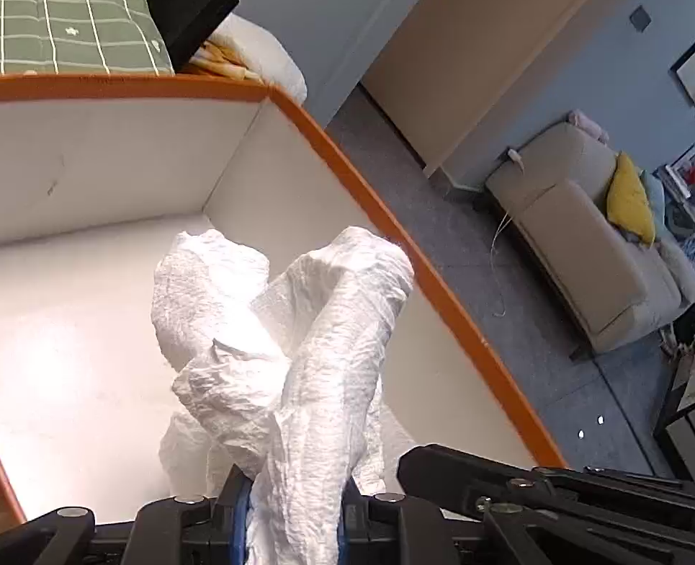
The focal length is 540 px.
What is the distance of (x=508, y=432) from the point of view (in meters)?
0.253

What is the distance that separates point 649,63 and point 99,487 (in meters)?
2.964

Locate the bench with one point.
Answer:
[5,26]

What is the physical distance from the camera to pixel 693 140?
11.174 feet

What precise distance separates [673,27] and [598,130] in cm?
73.2

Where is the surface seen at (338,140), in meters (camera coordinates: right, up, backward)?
(-0.032, 0.610, -2.253)

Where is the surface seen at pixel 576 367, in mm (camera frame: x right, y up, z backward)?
(1041, -355, -2256)

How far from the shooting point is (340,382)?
0.385 ft

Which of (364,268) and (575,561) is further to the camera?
(364,268)

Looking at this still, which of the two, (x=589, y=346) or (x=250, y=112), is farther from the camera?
(x=589, y=346)

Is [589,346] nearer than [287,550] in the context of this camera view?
No

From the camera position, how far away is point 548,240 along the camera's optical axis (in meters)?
2.330

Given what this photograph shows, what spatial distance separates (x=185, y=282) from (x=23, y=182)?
0.152 meters

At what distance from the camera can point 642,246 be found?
2.706 metres

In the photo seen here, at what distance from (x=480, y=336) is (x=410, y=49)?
260.5cm

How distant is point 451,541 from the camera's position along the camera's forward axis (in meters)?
0.082

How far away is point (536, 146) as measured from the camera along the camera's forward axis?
94.37 inches

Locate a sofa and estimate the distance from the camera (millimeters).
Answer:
[592,242], 2183 millimeters

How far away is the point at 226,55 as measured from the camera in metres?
0.874
